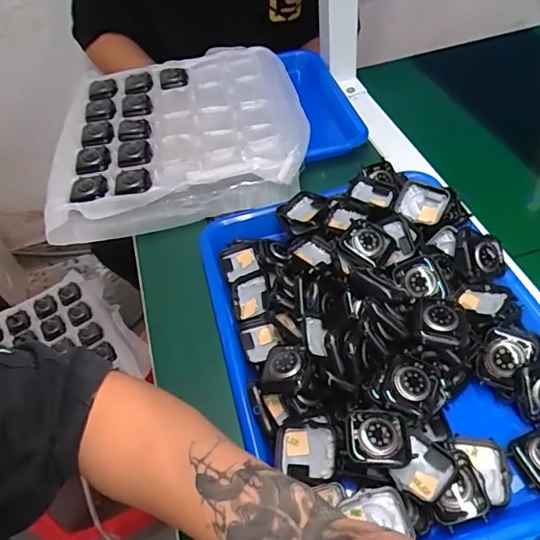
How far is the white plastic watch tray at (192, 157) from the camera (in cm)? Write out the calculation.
Edges: (49, 177), (310, 126)
Actual span ≈ 33.6 cm
Span in pixels = √((310 − 49)² + (177 − 126)²) = 266 px
Focal length ≈ 480 px
Depth = focal length × actual span ÷ span in pixels = 480 × 33.6 ÷ 266 = 60.6 cm
